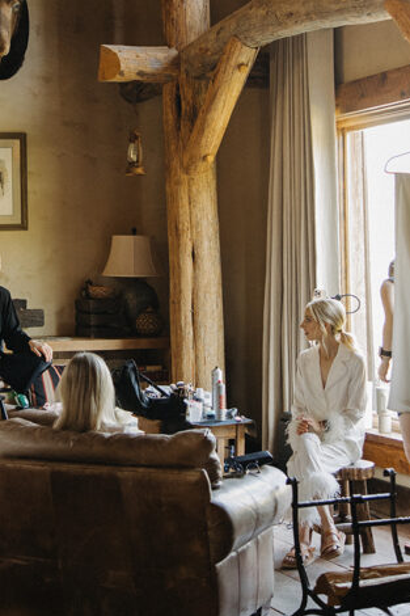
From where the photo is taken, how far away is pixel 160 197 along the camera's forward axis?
882 cm

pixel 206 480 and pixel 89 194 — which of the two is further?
pixel 89 194

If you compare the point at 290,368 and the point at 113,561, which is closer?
the point at 113,561

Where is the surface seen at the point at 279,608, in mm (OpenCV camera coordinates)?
(318, 1294, 4974)

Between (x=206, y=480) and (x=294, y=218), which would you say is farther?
(x=294, y=218)

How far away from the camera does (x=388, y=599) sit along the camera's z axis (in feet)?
14.9

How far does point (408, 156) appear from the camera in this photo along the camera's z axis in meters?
4.88

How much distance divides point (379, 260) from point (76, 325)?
8.18 feet

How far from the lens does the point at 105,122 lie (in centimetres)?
867

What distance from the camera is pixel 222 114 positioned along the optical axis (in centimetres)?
712

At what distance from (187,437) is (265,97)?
4.66 m

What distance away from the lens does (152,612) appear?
4.36 meters

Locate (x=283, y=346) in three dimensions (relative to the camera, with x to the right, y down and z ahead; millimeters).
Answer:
(536, 258, 7679)

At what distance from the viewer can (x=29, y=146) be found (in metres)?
8.43

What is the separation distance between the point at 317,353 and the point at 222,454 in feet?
4.26

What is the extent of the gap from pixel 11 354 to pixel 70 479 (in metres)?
2.76

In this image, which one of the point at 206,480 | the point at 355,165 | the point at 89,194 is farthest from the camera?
the point at 89,194

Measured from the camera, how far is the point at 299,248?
24.2 ft

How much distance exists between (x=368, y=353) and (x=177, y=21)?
258cm

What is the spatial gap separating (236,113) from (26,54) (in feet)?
5.58

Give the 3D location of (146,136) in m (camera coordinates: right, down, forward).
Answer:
(-0.47, -1.38, 8.78)

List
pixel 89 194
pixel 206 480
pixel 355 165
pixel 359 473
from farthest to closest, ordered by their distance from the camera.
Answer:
pixel 89 194
pixel 355 165
pixel 359 473
pixel 206 480

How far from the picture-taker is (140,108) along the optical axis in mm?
8761
